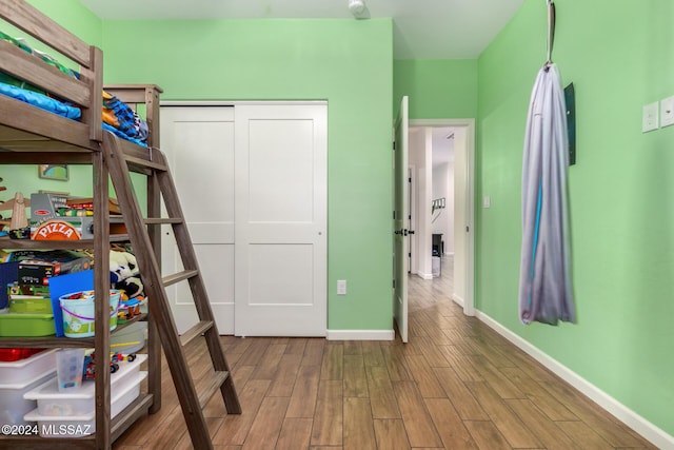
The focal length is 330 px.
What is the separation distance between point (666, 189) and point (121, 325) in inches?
95.7

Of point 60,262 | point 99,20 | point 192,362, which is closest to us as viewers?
point 60,262

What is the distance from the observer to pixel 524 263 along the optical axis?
1599 millimetres

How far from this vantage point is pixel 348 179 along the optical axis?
2.74m

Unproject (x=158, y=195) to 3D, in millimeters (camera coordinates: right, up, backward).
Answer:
(-926, 153, -1689)

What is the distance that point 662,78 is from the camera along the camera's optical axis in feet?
4.63

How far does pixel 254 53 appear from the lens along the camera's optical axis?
107 inches

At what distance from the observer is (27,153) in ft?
4.46

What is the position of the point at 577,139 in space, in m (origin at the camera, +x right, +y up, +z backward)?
(1.41, 0.50, -1.92)

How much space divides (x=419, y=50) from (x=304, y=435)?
3.26 m

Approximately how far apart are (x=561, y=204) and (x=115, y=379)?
7.20 feet

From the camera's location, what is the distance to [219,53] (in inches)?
107

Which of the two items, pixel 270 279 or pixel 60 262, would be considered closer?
pixel 60 262

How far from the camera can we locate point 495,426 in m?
1.56

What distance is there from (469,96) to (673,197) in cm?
228

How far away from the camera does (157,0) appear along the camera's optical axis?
2.47m

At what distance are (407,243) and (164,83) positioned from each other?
247cm

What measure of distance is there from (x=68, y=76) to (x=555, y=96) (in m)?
2.04

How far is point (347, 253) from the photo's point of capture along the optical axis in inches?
108

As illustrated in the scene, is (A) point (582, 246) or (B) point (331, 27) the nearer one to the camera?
(A) point (582, 246)

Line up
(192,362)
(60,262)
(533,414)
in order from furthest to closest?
(192,362) → (533,414) → (60,262)

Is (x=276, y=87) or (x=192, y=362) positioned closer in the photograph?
(x=192, y=362)

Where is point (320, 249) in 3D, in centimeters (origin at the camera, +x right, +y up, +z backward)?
(-14, -20, -276)
